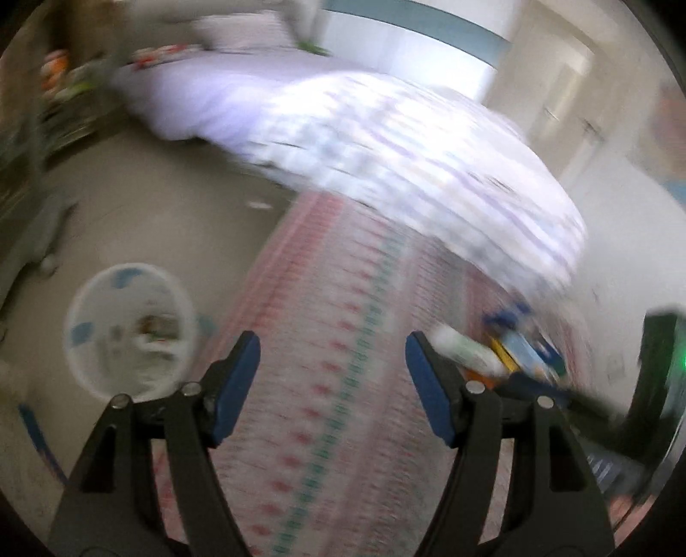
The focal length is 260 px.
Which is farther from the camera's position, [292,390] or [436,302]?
[436,302]

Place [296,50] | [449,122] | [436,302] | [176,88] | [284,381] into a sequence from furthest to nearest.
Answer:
[296,50] → [176,88] → [449,122] → [436,302] → [284,381]

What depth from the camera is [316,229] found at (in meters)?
0.376

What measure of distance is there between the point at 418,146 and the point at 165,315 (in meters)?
0.496

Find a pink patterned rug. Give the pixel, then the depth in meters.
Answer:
[343,385], 0.250 meters

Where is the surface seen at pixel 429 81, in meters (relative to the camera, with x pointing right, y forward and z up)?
(0.820, 1.688, 1.593)

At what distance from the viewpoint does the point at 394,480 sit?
194mm

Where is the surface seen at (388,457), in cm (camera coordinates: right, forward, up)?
(5.6, 20.9, -18.7)

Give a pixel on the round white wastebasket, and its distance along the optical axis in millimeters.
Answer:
(128, 330), 332 millimeters

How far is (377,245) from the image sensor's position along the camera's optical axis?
390 mm

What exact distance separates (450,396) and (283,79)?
794 millimetres

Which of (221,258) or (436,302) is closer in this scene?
(436,302)

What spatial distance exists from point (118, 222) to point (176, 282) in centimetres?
64.9

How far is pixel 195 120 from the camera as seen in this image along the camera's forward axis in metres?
0.644

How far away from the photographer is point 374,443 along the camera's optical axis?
0.217m

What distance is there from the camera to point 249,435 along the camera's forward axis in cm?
19.5

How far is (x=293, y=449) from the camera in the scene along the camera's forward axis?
19.7 centimetres

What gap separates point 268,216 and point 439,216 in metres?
0.586

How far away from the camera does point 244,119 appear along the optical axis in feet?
1.829
